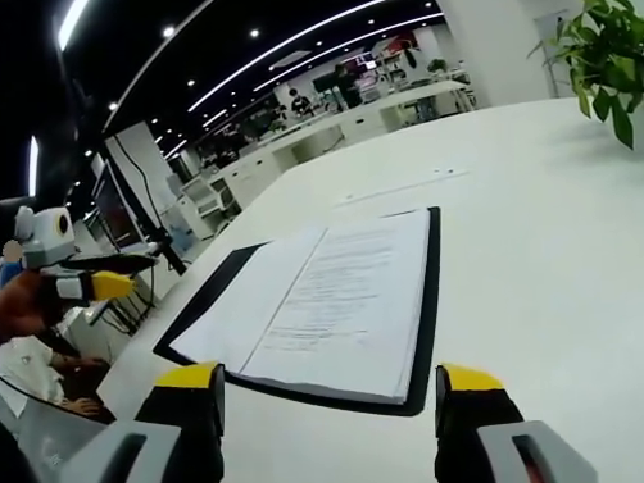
Point x=484, y=122 has a depth from the camera of 27 inches.
From where the picture was taken, point x=202, y=131 is about 200 inches away.
The z-distance from the camera to point x=191, y=223 is 138 inches.
